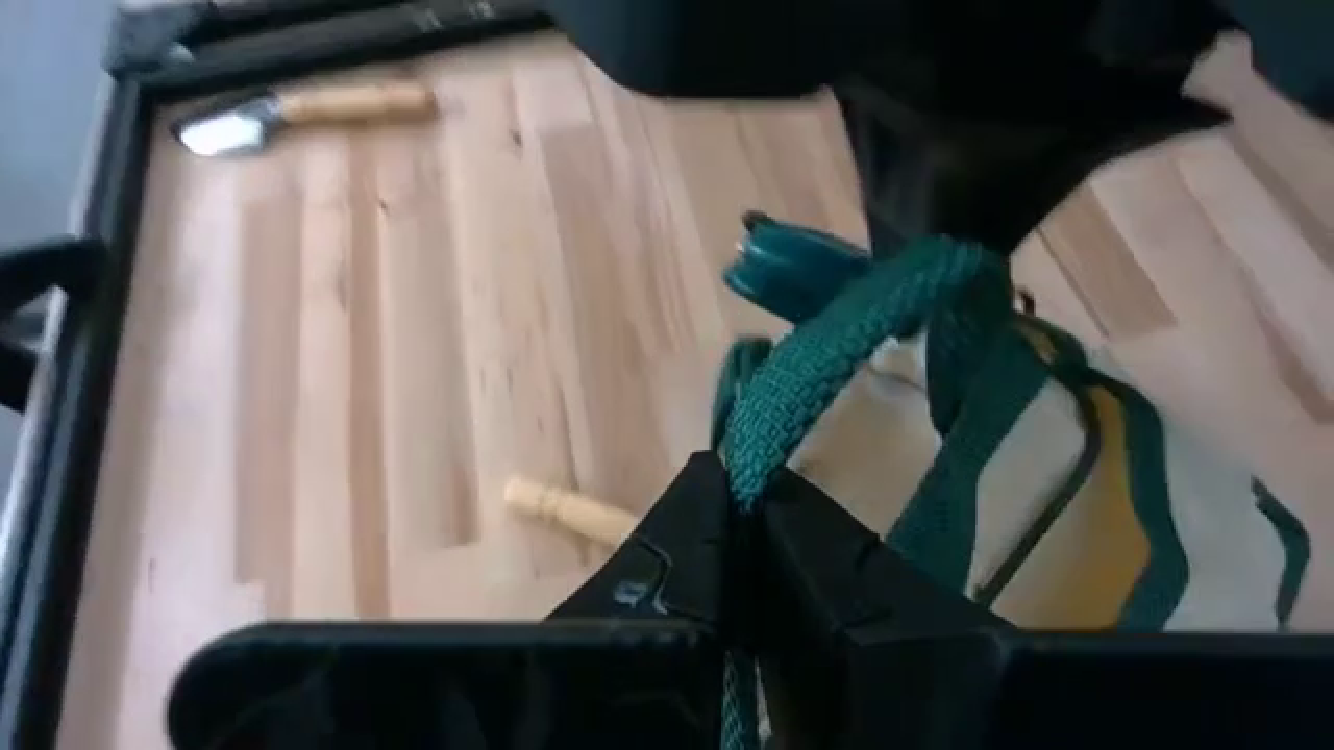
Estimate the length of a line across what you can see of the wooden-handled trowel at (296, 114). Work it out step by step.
Actual size ≈ 16.4 cm
Opposite edges: (179, 139), (428, 88)
Size in pixels = √((428 − 179)² + (139 − 88)²) = 254 px
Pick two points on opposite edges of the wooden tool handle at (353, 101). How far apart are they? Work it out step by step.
Actual size ≈ 9.9 cm
Opposite edges: (280, 105), (434, 98)
Size in pixels = √((434 − 280)² + (105 − 98)²) = 154 px
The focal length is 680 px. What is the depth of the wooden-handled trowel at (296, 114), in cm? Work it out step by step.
Depth = focal length × actual size ÷ size in pixels = 680 × 16.4 ÷ 254 = 43.9 cm
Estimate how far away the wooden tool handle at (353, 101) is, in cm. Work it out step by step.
Depth = focal length × actual size ÷ size in pixels = 680 × 9.9 ÷ 154 = 43.7 cm
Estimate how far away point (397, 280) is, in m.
0.373
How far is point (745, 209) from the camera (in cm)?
38.3
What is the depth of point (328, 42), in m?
0.439
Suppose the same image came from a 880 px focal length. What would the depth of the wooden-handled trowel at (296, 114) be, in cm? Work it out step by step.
Depth = focal length × actual size ÷ size in pixels = 880 × 16.4 ÷ 254 = 56.8 cm
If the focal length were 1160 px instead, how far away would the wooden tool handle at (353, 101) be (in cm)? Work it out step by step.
Depth = focal length × actual size ÷ size in pixels = 1160 × 9.9 ÷ 154 = 74.6 cm
